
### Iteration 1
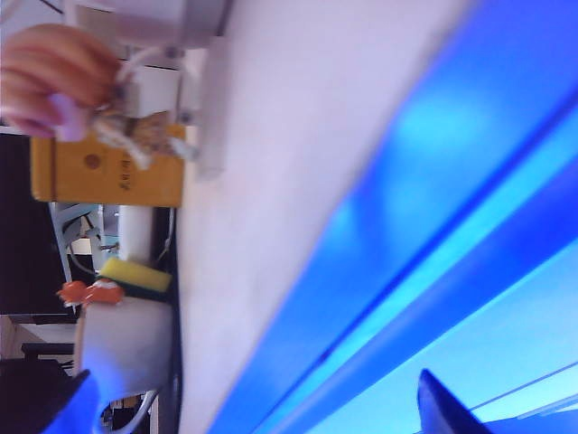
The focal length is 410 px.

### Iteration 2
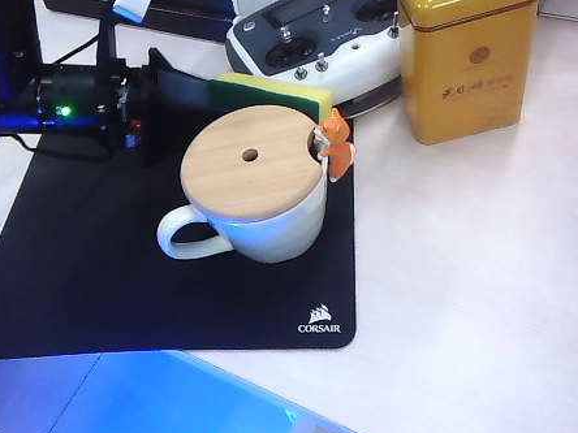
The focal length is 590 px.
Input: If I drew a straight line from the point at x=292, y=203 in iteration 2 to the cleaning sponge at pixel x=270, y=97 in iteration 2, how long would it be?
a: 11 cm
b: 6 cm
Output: a
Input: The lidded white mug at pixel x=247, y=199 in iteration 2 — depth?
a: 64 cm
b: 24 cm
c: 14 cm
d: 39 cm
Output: d
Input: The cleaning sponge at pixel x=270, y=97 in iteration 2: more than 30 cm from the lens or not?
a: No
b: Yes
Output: b
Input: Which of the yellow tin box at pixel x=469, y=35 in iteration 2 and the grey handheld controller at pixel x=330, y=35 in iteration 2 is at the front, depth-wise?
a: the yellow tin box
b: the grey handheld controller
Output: a
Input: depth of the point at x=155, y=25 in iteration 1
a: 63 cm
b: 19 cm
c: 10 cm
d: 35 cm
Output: b
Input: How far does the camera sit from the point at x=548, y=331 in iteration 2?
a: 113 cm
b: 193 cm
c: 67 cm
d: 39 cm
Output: d
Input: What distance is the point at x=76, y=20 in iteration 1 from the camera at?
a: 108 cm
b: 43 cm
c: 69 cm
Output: b
